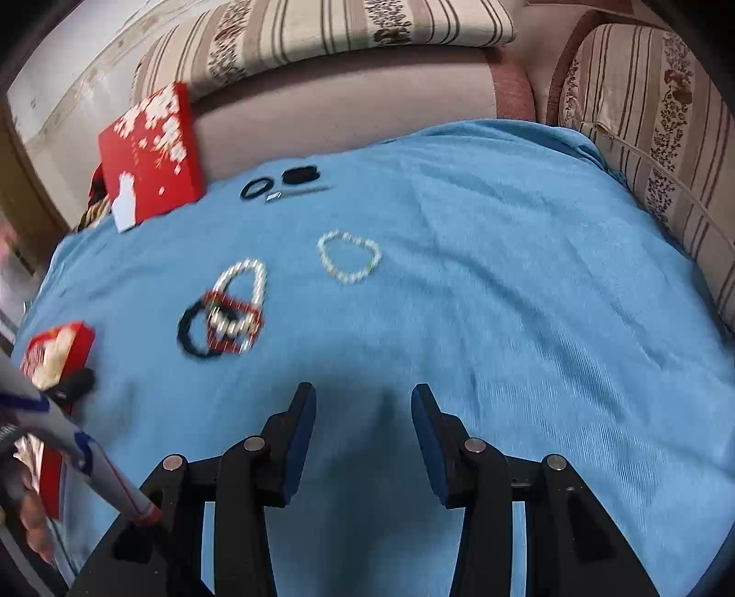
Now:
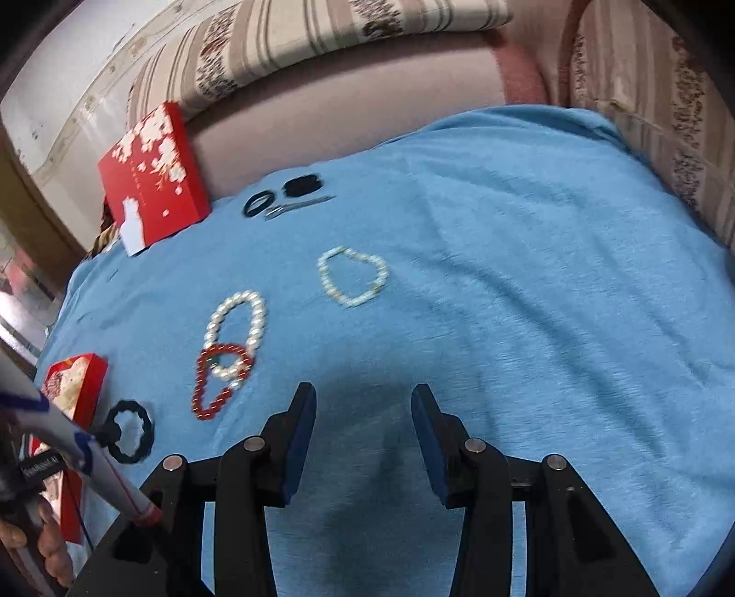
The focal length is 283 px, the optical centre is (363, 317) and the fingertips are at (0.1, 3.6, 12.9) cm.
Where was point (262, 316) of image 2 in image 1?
[264, 285]
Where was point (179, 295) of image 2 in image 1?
[176, 267]
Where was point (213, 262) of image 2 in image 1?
[211, 239]
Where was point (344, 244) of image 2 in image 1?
[341, 228]
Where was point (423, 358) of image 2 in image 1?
[412, 331]
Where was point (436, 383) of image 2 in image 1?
[423, 350]
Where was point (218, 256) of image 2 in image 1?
[217, 233]
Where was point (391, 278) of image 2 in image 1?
[384, 260]
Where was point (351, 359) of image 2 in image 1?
[346, 329]
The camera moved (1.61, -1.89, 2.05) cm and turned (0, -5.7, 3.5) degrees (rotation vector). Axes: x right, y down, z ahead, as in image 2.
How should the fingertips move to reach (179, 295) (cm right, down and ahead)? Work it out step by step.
In image 1: (176, 267)
Lens distortion: too large to triangulate
Depth by eye: about 27.3 cm
Right of the camera: about -21.0 cm
Down from the camera: about -2.5 cm
From the fingertips = (right, down, depth) - fingertips = (-21.0, -2.5, 27.3) - (0.1, 3.6, 12.9) = (-21.1, -6.1, 14.4) cm
Would closing now pinch that exact spot? no
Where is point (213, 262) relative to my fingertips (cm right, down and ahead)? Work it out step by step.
In image 1: (211, 239)
Lens distortion: too large to triangulate
Depth by eye: about 28.8 cm
Right of the camera: about -17.2 cm
Down from the camera: about -6.3 cm
From the fingertips = (right, down, depth) - fingertips = (-17.2, -6.3, 28.8) - (0.1, 3.6, 12.9) = (-17.3, -9.9, 15.9) cm
Would closing now pinch that exact spot? no
